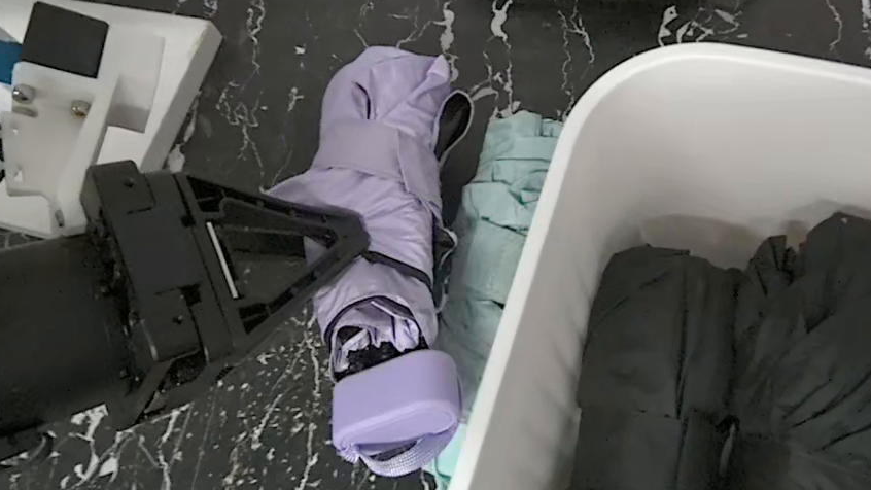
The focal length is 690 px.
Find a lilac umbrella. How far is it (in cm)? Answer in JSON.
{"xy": [376, 169], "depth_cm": 32.4}
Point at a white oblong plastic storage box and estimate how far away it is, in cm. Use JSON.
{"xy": [720, 143], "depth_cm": 27.9}
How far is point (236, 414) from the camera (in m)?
0.363
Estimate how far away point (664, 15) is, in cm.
42.8
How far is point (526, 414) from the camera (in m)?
0.240
